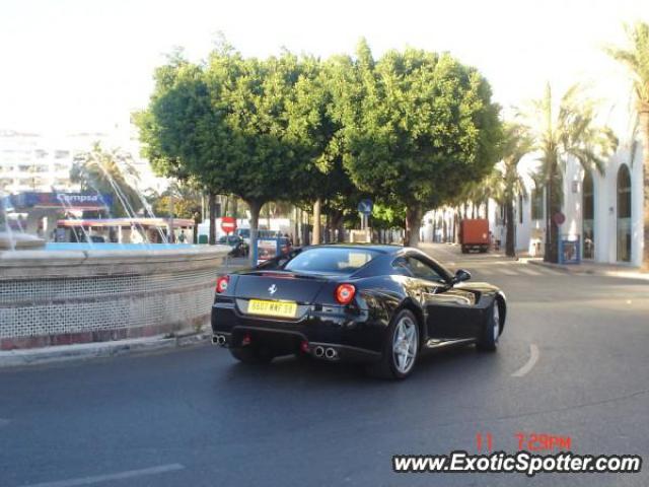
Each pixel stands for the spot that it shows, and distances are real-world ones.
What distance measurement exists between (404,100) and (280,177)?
6007 mm

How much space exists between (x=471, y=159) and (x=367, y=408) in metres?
24.1

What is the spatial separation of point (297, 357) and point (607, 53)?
83.3 ft

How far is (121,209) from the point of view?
79.7 meters

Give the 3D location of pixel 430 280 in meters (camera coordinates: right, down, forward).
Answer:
(1.22, 0.43, 8.34)

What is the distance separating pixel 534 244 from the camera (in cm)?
5200

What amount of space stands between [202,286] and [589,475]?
750cm

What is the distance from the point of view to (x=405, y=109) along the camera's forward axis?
28438mm

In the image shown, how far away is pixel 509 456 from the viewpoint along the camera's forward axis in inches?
193

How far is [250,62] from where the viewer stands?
3080cm

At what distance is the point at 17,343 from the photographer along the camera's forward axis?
27.6 feet

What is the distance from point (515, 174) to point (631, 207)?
9.63 meters

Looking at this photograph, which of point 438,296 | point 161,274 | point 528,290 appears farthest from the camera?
point 528,290

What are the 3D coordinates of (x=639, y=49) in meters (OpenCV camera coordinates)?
(12.41, -7.65, 28.58)

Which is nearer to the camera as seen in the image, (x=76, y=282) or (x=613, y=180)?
(x=76, y=282)

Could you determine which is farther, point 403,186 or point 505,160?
point 505,160

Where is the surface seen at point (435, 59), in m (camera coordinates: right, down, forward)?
(4.62, -7.66, 30.17)

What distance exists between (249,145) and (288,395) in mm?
24120

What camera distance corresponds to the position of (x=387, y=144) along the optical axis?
94.0 ft

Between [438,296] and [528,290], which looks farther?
[528,290]

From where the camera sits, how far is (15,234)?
1487 cm

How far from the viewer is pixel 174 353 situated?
919 cm

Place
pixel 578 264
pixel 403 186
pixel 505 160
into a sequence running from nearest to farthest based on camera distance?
1. pixel 403 186
2. pixel 578 264
3. pixel 505 160
